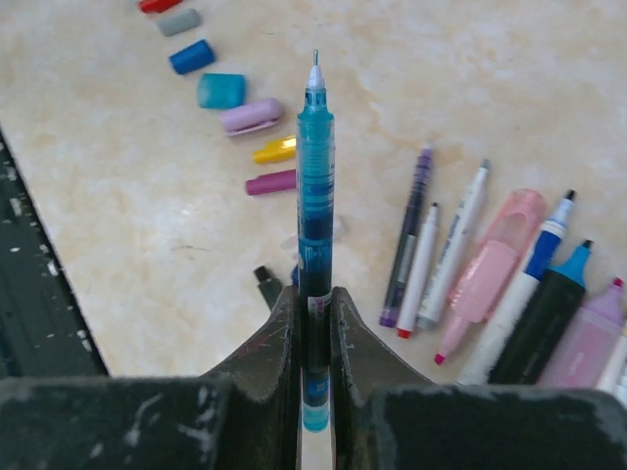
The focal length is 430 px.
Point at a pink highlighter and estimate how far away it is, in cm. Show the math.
Pixel: (482, 283)
Opposite edges: (438, 364), (533, 191)
Span in pixels = √((533 − 438)² + (364 − 191)²) = 197 px
True span ≈ 11.8 cm
Depth = focal length × true span / span in pixels = 430 × 11.8 / 197 = 25.8 cm
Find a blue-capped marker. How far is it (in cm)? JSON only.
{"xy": [503, 320], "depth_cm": 23.9}
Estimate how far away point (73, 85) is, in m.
0.35
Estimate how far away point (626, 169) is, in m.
0.25
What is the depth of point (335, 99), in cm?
30.0
